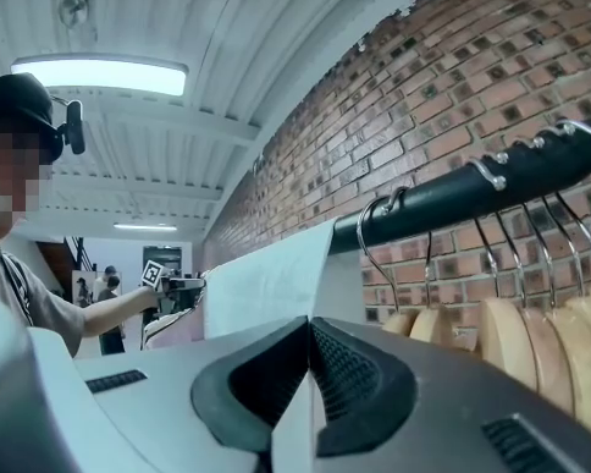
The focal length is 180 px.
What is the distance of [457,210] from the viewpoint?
65mm

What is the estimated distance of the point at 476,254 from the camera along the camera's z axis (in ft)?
1.007

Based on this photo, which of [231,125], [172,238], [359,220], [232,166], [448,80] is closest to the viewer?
[359,220]

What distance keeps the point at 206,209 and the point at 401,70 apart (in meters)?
3.571

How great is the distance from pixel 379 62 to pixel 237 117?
1410mm

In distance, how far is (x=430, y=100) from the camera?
0.370 m

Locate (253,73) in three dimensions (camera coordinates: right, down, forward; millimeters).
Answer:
(-333, -1210, 1085)

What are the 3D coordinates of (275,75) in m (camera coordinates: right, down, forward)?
(-0.169, -1.218, 1.114)

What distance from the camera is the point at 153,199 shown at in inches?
106.32

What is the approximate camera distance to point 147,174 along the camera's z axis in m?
2.109

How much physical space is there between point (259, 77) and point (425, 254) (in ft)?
5.170

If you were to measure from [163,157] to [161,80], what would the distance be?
1482 mm

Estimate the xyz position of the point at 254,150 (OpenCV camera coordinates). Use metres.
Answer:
(-0.366, -0.748, 1.508)

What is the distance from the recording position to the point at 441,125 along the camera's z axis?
1.172 ft

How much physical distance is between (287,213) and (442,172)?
2.466 ft

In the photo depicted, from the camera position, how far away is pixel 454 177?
0.064 meters

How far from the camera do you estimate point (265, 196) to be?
1.251 meters

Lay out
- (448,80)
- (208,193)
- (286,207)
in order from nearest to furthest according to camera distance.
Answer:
1. (448,80)
2. (286,207)
3. (208,193)

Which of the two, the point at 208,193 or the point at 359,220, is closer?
the point at 359,220

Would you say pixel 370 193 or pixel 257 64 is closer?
pixel 370 193

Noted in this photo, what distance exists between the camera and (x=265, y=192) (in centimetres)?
125.3

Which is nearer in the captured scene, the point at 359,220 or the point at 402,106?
the point at 359,220

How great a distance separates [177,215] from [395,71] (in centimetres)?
400.4
